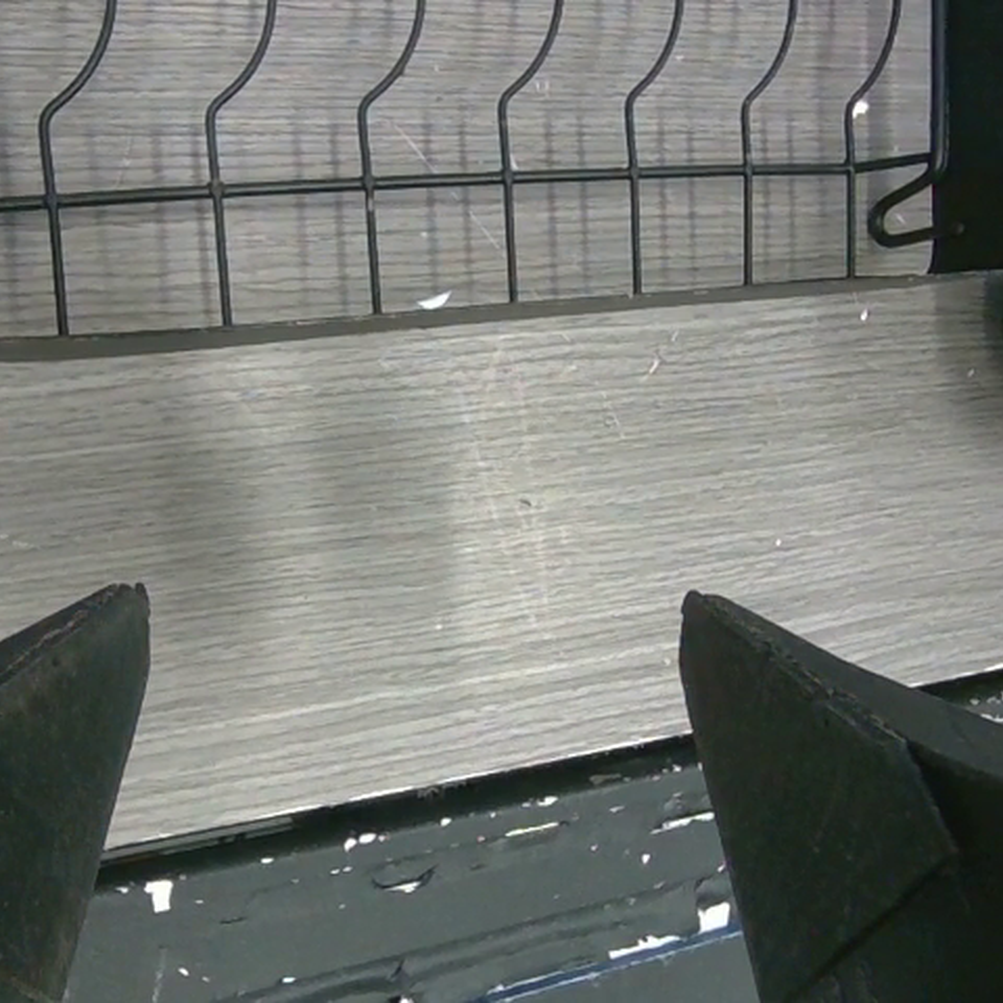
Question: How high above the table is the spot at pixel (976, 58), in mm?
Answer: 33

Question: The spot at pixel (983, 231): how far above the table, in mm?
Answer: 36

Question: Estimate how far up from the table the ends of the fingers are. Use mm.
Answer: 98

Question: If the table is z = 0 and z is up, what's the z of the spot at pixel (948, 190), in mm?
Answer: 24

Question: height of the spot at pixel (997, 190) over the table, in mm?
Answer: 40

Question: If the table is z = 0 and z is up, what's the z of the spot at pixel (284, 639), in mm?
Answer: 0

